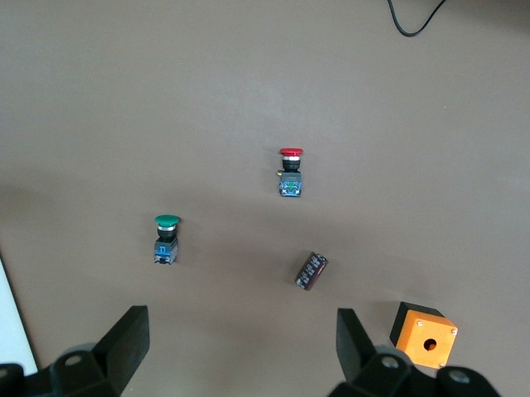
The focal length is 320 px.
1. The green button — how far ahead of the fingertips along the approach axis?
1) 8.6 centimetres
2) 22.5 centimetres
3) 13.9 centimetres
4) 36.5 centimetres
4)
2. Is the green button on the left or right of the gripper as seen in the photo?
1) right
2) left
2)
